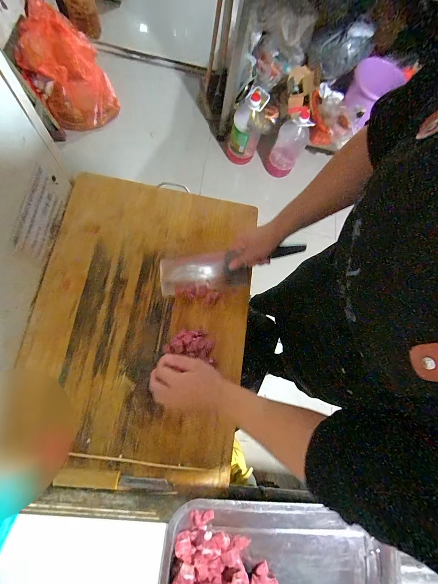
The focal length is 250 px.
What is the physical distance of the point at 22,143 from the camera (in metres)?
0.368

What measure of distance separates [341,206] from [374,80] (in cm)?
142.6

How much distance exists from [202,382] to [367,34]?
1651 mm

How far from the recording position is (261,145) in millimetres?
1372

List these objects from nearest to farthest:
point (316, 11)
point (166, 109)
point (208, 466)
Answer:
point (208, 466) < point (316, 11) < point (166, 109)

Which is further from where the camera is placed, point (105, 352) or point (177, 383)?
point (105, 352)

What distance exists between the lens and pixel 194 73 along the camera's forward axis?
1.545 metres

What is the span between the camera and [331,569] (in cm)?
37.3

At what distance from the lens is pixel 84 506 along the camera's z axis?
0.343 m

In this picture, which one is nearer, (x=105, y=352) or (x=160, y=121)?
(x=105, y=352)

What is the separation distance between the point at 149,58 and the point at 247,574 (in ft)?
7.177

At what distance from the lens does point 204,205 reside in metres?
0.544

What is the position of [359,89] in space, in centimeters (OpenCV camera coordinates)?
(72.6, -104.6, 129.2)

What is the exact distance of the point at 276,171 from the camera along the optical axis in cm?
145.0

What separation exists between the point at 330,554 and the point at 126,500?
0.316 metres

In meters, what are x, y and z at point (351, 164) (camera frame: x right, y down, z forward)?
(0.209, -0.200, 0.393)

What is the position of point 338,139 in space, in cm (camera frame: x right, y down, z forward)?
(63.0, -80.9, 132.2)

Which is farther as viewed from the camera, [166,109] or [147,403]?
[166,109]

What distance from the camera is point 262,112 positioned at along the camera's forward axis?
1.295m

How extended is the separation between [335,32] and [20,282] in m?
1.608

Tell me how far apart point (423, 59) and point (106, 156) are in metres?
1.780

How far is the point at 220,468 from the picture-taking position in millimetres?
428

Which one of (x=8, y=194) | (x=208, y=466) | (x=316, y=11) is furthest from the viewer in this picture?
(x=316, y=11)
